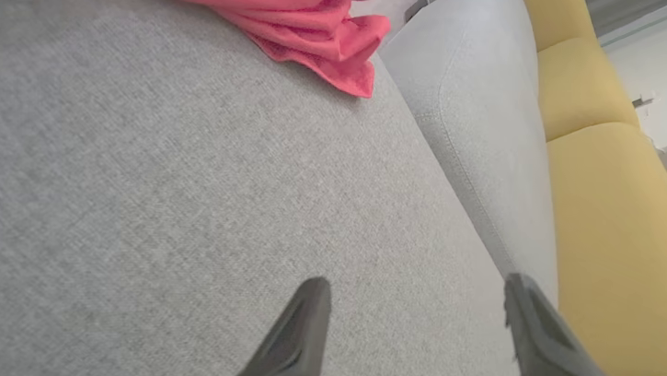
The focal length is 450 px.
Could you estimate how far pixel 26,259 is from the camera? A rough figure will do.
Answer:
Maybe 5 inches.
Tell me if pixel 225,156 is nearer to the camera than 5 inches.
Answer:
no
Looking at this photo, what's the depth of pixel 665,25? A rough figure will do.
Answer:
I'd estimate 110 inches.
please estimate depth for pixel 236,181
A rough figure will do.
Answer:
8 inches, roughly.
What distance separates pixel 212,104 from the camera? A rough figure will do.
Answer:
That's 8 inches.
Has pixel 46,300 got more than 3 inches of space between it and the camera?
Answer:
yes
